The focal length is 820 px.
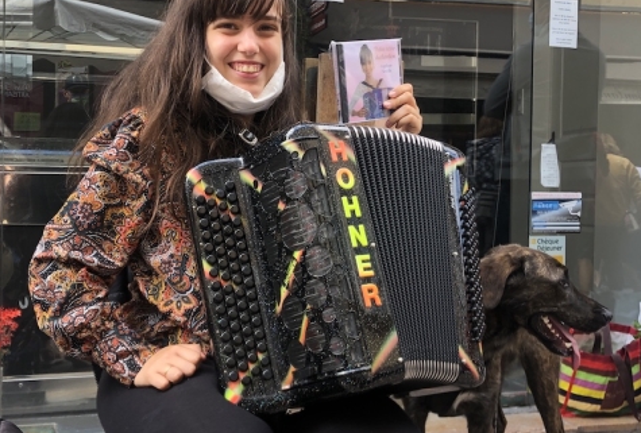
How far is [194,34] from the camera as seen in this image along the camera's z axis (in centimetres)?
199

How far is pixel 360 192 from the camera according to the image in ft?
5.65

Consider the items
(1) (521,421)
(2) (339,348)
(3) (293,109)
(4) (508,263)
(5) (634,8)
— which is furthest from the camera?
(5) (634,8)

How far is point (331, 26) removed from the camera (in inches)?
200

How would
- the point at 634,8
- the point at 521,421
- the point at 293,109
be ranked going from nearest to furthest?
the point at 293,109 < the point at 521,421 < the point at 634,8

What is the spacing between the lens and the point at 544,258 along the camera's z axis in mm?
3028

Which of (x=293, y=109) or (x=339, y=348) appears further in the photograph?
(x=293, y=109)

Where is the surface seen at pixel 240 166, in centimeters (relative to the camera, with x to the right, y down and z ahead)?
(-17, -10, 171)

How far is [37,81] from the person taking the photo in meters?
4.47

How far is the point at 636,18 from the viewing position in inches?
227

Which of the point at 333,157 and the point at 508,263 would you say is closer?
the point at 333,157

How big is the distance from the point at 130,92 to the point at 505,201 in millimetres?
3722

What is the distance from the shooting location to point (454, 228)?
1930 millimetres

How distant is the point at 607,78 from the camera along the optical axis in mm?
5776

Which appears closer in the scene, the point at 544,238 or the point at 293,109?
the point at 293,109

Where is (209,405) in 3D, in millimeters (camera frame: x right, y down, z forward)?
(-230, 392, 1708)

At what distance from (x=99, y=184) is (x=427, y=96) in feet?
13.0

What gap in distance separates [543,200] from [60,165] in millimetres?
3009

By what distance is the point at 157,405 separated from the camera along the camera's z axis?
1.76m

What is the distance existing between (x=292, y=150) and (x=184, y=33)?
520mm

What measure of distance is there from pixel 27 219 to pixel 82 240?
2680 mm

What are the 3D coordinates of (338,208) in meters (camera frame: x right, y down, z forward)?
(0.04, -0.02, 1.67)

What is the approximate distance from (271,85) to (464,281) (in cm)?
67
